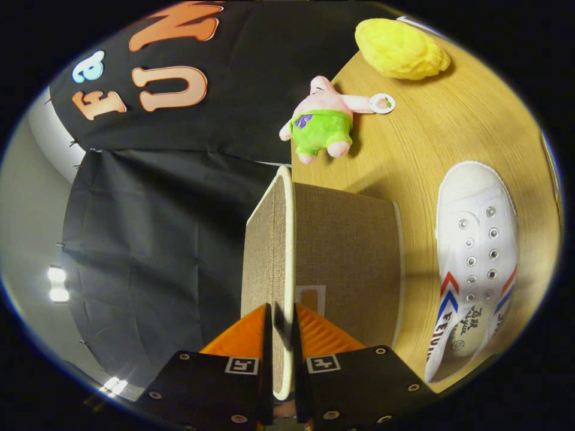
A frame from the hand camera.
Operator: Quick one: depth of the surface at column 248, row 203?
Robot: 102.7cm.
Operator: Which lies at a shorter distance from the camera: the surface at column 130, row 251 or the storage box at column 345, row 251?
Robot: The storage box at column 345, row 251.
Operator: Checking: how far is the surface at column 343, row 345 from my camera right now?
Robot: 7.6cm.
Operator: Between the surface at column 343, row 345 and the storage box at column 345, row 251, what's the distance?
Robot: 12.6cm.
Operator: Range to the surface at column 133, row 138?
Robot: 81.2cm.
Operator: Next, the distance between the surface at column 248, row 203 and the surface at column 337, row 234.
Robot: 87.6cm.
